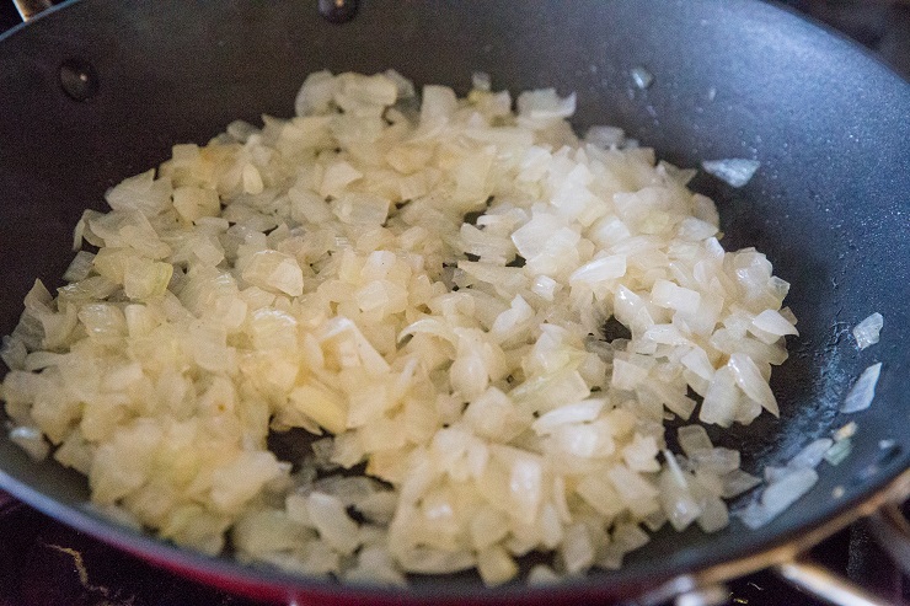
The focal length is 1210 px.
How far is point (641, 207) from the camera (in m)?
0.339
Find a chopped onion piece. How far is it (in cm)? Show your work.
Position in the image: (732, 170)
Endpoints: (701, 166), (755, 171)
Size in pixels = sqrt((755 - 701)**2 + (171 - 166)**2) = 54 px
True size ~ 1.6 cm
Depth = focal length * true size / size in pixels = 1210 * 1.6 / 54 = 35.9 cm
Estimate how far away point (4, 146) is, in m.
0.315
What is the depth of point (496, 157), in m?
0.356
